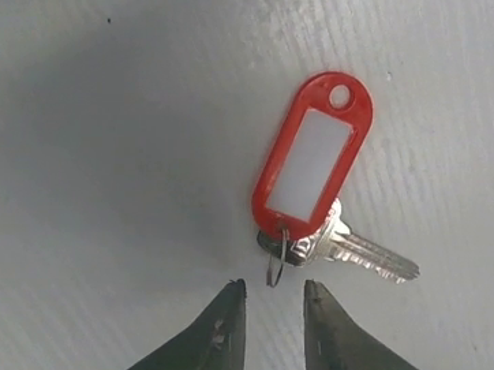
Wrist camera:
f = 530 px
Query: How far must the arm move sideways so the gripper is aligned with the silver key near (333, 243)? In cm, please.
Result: right 1.8 cm
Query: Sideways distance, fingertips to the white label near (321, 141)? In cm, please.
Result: right 1.3 cm
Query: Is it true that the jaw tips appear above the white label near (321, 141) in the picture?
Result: no
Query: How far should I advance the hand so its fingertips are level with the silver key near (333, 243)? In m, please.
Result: 0.016 m
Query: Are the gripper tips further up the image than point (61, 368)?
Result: yes
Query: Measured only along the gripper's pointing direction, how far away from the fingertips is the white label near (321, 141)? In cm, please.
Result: 3.0 cm
